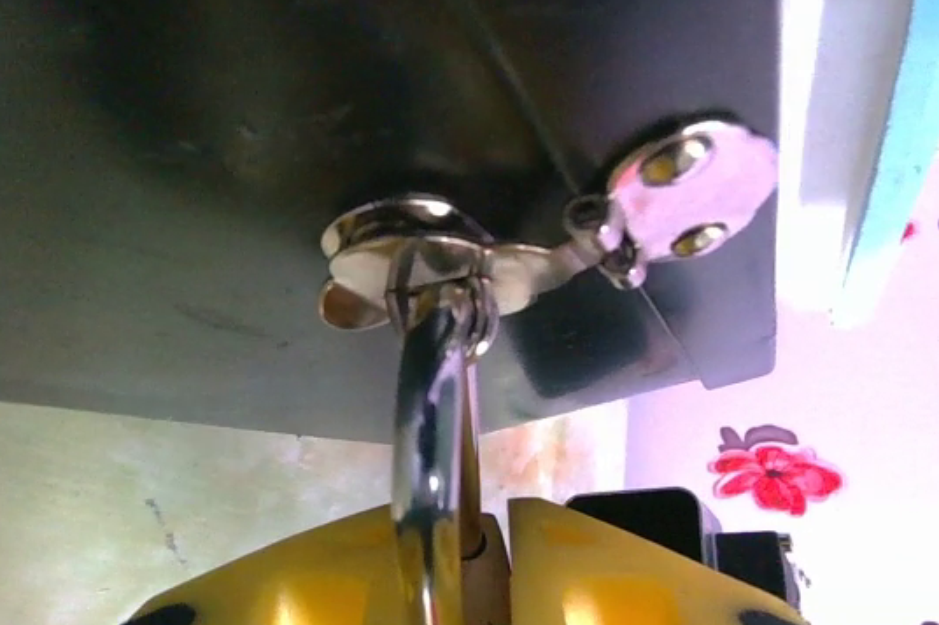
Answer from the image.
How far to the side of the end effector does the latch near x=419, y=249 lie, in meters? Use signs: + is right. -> -0.005
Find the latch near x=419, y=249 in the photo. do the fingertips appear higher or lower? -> lower
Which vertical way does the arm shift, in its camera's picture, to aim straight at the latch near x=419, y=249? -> up
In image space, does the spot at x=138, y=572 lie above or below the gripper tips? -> below
